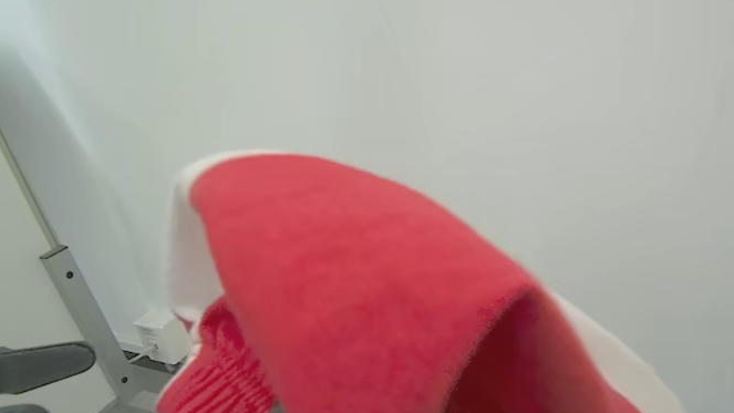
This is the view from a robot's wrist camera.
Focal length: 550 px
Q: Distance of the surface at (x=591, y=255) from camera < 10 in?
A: no
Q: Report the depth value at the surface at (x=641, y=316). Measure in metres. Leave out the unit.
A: 0.562
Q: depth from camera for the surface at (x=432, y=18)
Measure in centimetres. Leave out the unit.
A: 57.1
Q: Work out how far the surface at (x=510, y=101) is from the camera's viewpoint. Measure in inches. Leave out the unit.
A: 21.9
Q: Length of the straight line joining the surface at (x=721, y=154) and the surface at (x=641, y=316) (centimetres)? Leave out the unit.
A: 18.5
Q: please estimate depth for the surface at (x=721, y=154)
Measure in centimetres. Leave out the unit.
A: 47.1
